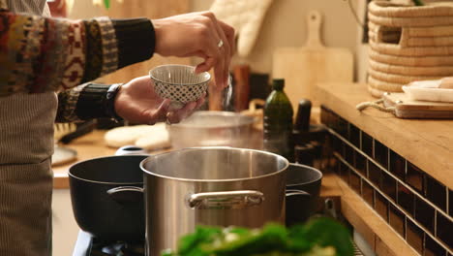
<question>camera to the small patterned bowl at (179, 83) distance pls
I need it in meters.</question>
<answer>Roughly 1.932 meters from the viewpoint.</answer>
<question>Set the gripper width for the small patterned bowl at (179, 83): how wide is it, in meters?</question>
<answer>Somewhere near 0.101 meters.</answer>
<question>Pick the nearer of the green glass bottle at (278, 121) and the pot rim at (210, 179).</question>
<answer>It's the pot rim.</answer>
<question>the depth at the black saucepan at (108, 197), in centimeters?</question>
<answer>I'd say 198.0 centimeters.</answer>
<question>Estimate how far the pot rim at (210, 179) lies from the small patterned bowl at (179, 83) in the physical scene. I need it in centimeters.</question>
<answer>My estimate is 20.0 centimeters.</answer>
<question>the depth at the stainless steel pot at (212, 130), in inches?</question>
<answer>About 107.6 inches.</answer>
